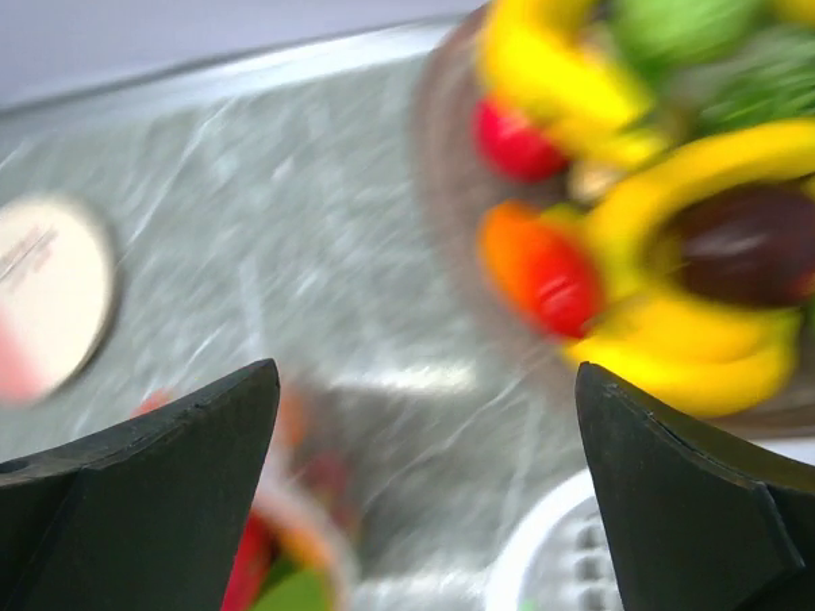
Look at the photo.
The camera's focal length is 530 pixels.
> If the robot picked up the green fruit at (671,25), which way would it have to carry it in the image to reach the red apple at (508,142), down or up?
down
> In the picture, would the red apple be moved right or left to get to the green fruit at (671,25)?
right
